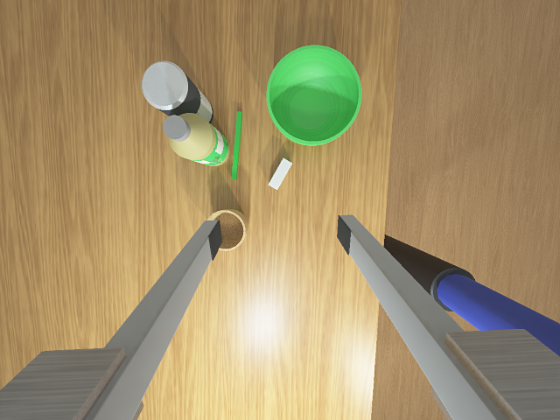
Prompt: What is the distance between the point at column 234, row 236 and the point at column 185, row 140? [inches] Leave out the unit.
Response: 8

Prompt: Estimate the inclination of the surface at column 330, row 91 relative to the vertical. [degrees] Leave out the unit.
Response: 52

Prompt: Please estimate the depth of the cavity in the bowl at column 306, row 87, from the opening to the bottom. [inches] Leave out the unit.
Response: 2

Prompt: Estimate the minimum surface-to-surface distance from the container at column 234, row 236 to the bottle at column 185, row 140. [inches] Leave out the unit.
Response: 3

